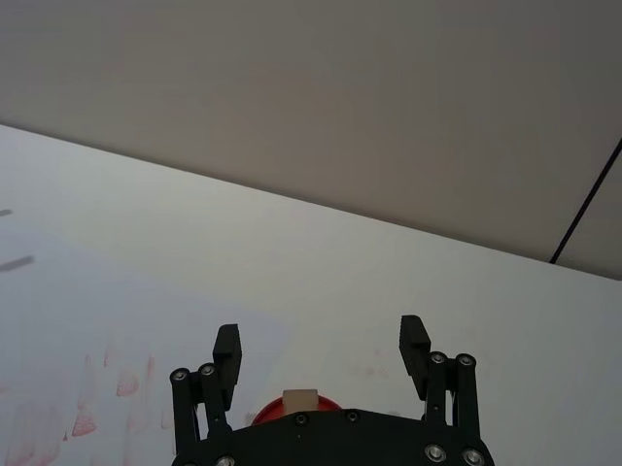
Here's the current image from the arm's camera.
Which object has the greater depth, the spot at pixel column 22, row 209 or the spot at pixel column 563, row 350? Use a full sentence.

Of the spot at pixel column 22, row 209 and the spot at pixel column 563, row 350, the one with the larger depth is the spot at pixel column 22, row 209.

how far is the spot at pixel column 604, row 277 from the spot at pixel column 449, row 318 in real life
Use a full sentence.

The distance separating the spot at pixel column 449, row 318 and the spot at pixel column 604, row 277 is roughly 192 mm.

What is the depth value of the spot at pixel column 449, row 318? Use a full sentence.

The distance between the lens and the spot at pixel column 449, row 318 is 318 mm.

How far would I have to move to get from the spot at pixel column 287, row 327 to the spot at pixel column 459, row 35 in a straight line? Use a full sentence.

The spot at pixel column 459, row 35 lies at a distance from the spot at pixel column 287, row 327 of about 266 mm.

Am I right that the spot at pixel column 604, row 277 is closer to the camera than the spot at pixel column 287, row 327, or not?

no

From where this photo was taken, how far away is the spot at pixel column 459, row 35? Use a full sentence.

The distance between the lens and the spot at pixel column 459, row 35 is 296 mm.

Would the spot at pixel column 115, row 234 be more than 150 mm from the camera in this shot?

yes

